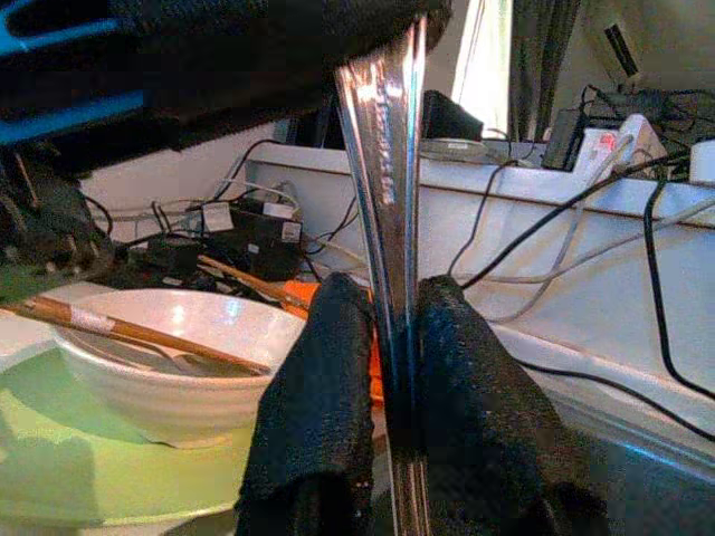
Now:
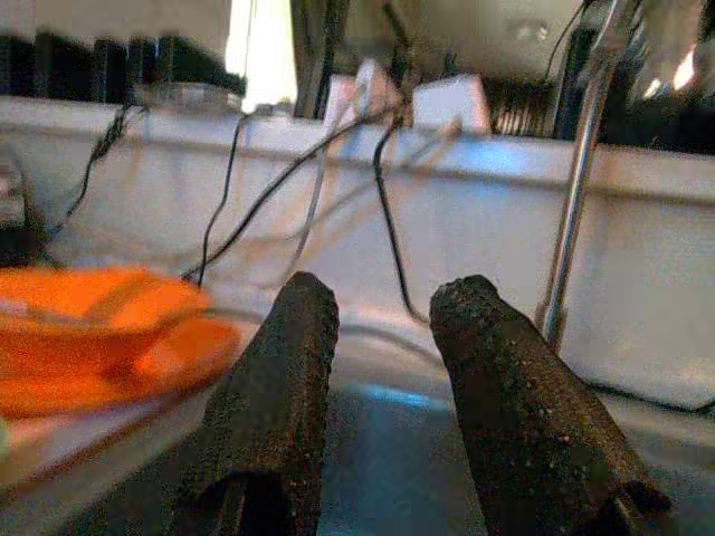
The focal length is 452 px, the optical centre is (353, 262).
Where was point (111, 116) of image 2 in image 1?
hidden
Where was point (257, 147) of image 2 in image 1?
[509, 194]
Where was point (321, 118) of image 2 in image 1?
[571, 169]
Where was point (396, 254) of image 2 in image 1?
[659, 308]
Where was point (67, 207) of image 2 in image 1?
[329, 232]
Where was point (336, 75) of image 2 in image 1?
[593, 128]
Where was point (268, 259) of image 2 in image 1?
[506, 297]
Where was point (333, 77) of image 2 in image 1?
[588, 130]
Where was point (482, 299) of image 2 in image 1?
on the gripper
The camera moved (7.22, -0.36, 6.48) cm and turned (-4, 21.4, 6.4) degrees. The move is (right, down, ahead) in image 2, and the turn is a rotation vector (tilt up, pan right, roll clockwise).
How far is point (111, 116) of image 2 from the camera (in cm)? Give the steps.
In image 1: hidden, so can't triangulate
Depth by eye ≈ 56.1 cm
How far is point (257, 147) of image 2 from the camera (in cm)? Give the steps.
In image 1: (509, 194)
Lens distortion: small
With the camera's turn undone = (509, 194) rotated by (4, -21.4, -6.4) degrees = (326, 158)
Shift in x = 326 - 257 = 69 px
Pixels from centre = 326 - 353 = -27 px
Depth = (focal length * move right - pixels from centre * move ahead) / shift = (452 * 7.22 - (-27) * 6.48) / 69 = (3263.44 - (-174.96)) / 69 = 3438.4 / 69 = 49.8 cm
